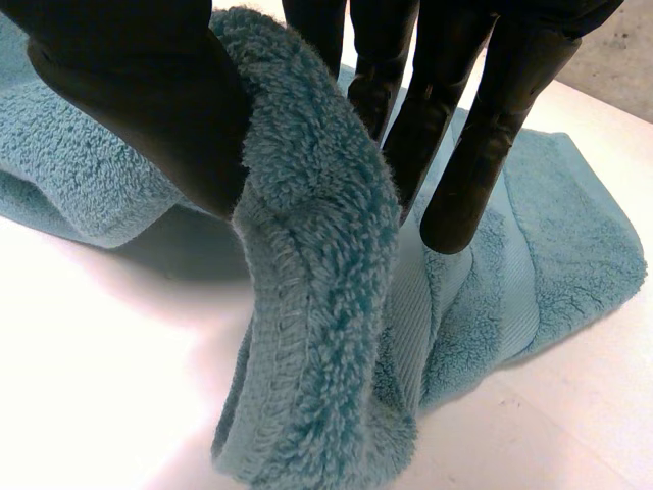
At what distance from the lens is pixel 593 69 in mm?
550

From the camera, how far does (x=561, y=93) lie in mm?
557

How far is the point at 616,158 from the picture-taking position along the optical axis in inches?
18.55

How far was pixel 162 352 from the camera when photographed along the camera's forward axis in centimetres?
22.1

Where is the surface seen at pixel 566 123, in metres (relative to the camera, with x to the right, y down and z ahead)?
(0.311, -0.151, 0.509)

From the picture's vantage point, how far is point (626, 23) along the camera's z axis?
0.508m

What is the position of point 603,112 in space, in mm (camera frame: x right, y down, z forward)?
(379, -174, 538)

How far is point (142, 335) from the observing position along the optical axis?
0.736ft

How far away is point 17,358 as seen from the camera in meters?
0.205

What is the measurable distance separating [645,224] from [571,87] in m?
0.274

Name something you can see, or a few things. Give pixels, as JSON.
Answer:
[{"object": "towel", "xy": [317, 254]}]

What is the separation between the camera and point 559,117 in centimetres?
51.6
